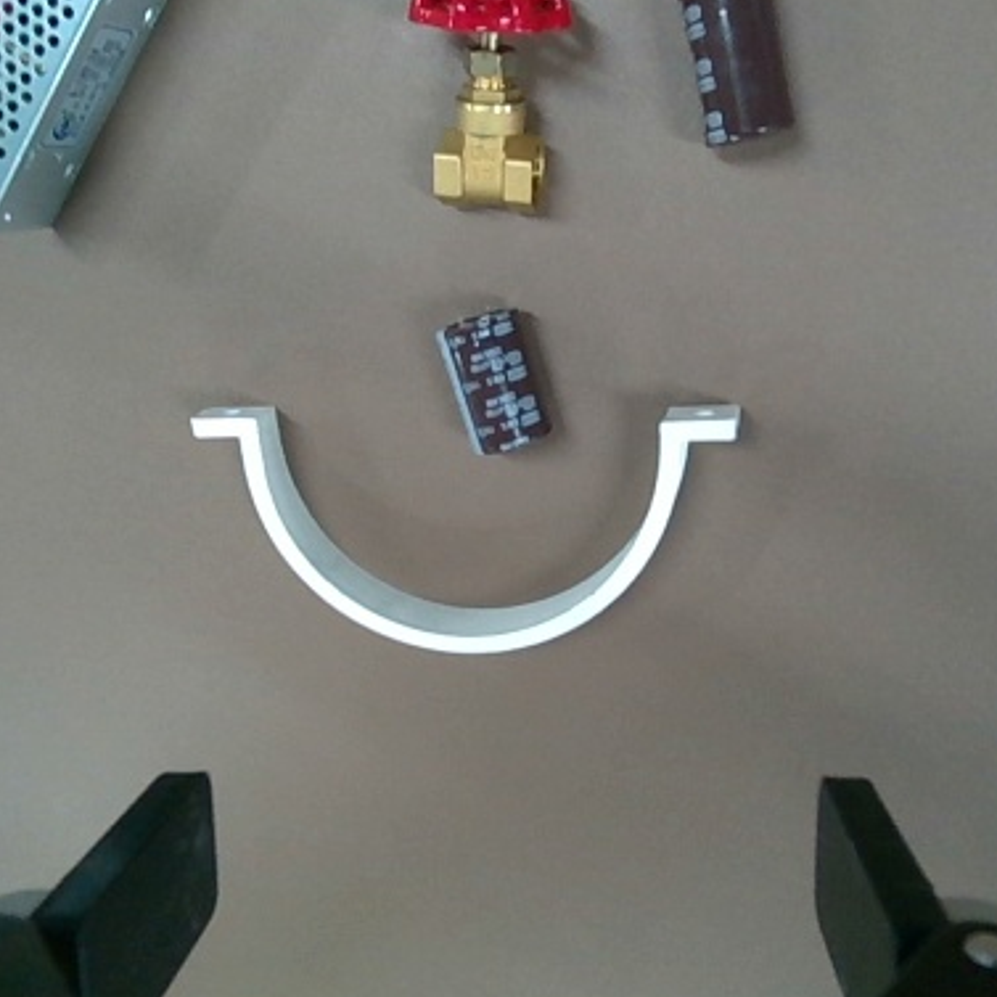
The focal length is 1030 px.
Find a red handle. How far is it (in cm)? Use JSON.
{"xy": [456, 3], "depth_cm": 30.5}
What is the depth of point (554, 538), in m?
0.394
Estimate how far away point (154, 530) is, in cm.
41.6
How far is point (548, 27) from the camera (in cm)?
31.3
